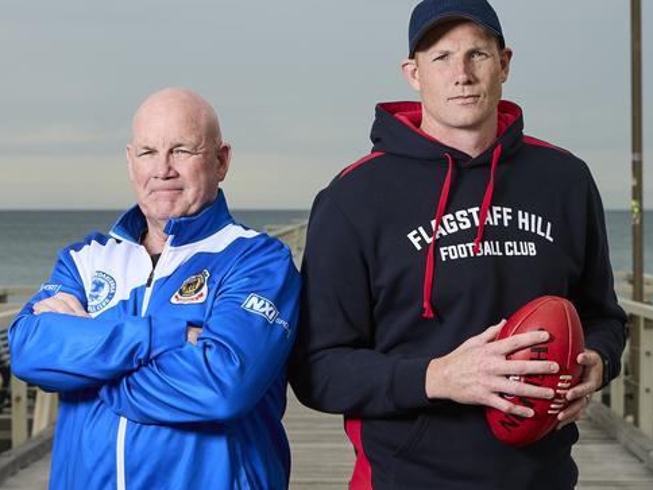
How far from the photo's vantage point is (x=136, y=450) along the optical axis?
216 centimetres

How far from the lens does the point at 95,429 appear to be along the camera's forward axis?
7.21ft

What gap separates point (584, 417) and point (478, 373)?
5427 mm

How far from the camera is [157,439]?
85.0 inches

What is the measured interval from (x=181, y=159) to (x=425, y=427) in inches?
29.0

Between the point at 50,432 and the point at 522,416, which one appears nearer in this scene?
the point at 522,416

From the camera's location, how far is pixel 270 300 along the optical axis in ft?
7.11

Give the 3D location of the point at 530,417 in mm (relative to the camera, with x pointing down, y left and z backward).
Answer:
(315, -373, -1974)

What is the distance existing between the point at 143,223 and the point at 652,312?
178 inches

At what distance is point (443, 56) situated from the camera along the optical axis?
7.00 feet

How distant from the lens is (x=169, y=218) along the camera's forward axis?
2272 millimetres

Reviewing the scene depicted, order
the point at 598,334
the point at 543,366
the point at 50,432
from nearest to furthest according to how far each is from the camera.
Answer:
the point at 543,366 → the point at 598,334 → the point at 50,432

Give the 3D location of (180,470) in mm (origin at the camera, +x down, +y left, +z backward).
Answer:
(446, 290, -2145)

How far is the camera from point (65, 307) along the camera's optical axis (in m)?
2.26

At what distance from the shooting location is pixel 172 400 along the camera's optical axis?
6.91 ft

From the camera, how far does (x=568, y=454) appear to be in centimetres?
225

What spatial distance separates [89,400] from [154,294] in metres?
0.25

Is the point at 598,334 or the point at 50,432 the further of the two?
the point at 50,432

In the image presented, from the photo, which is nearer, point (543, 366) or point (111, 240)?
point (543, 366)

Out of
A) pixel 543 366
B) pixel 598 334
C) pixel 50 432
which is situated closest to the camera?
pixel 543 366

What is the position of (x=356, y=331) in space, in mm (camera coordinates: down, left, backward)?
(173, -61, -2170)

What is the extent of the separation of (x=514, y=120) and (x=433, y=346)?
51 centimetres

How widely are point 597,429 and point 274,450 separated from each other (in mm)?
4807
